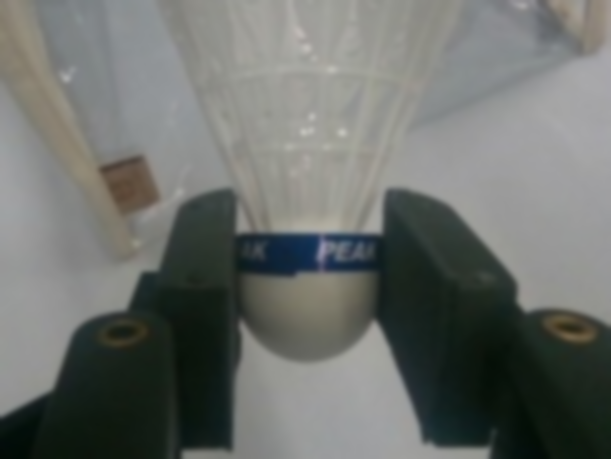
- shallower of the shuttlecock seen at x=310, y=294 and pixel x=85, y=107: The shuttlecock seen at x=310, y=294.
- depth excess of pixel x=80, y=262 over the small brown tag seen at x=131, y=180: 3.9 cm.
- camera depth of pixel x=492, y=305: 7.6 cm.
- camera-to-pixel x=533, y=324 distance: 7.5 cm.
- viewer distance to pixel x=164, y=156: 27.9 cm.
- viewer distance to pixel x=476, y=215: 26.4 cm.
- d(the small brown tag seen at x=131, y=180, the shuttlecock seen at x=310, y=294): 15.4 cm.
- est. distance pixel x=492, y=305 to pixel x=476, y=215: 19.5 cm.
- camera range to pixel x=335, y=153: 8.3 cm.
